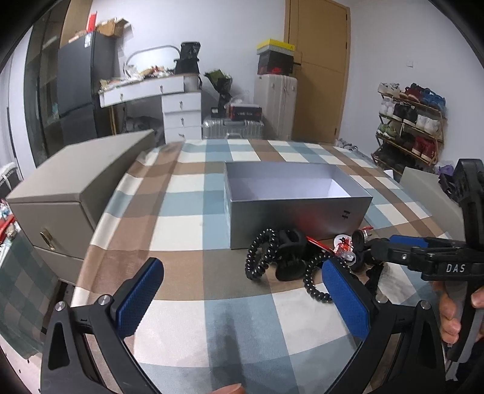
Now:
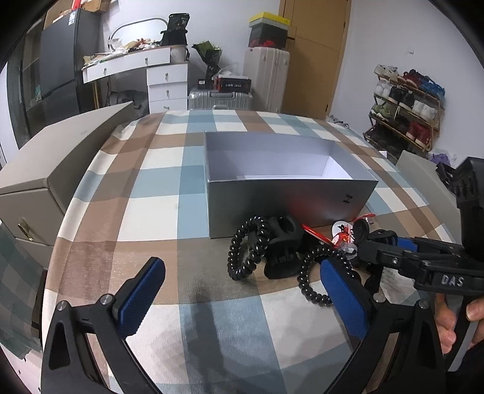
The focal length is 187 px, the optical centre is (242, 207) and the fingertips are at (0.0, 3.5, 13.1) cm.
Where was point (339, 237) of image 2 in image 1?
[339, 246]
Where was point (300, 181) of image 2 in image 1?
[306, 200]
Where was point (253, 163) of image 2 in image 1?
[266, 187]
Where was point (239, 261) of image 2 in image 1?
[254, 265]
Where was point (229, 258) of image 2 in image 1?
[246, 264]
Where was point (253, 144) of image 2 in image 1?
[266, 172]
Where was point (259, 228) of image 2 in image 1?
[270, 237]
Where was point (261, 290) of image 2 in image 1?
[272, 290]
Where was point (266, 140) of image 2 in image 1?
[278, 168]
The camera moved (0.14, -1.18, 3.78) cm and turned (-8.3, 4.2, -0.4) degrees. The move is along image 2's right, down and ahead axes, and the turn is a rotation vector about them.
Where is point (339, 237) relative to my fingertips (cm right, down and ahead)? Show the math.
In image 1: (339, 246)
Lens distortion: too large to triangulate
Depth by eye ≈ 16.3 cm
Right of the camera ≈ 9.4 cm
Down from the camera ≈ 2.9 cm
Offset = (right, down, depth) − fingertips = (9.4, 2.9, 16.3) − (0.0, 3.5, 13.1) = (9.4, -0.6, 3.2) cm
If I closed now, would that point be between the fingertips? no
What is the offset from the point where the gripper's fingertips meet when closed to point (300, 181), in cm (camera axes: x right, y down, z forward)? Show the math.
In image 1: (306, 200)
Lens distortion: small
Without the rotation = (306, 200) rotated by (8.3, -4.2, 0.4) degrees = (292, 173)
Parallax in x = 292 − 300 = -8 px, too small to triangulate
Depth by eye ≈ 13.6 cm
Right of the camera ≈ 4.4 cm
Down from the camera ≈ -1.9 cm
Offset = (right, down, depth) − fingertips = (4.4, -1.9, 13.6) − (0.0, 3.5, 13.1) = (4.4, -5.4, 0.5) cm
If I closed now, would that point be between the fingertips? no
